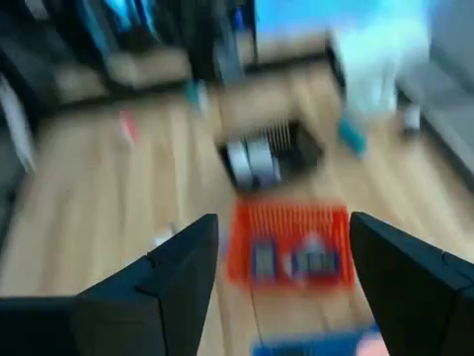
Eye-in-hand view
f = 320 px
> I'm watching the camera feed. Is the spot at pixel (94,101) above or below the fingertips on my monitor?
The spot at pixel (94,101) appears above the fingertips in the image.
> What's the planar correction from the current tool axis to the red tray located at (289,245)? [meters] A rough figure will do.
Go 0.03 meters right and 0.20 meters down.
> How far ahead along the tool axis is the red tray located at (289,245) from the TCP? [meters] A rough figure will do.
The red tray located at (289,245): 0.30 meters.
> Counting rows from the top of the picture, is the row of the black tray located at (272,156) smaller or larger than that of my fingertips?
The row number is smaller for the black tray located at (272,156).
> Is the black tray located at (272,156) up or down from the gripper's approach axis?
Go down.
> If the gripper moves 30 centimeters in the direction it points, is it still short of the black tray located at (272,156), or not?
yep
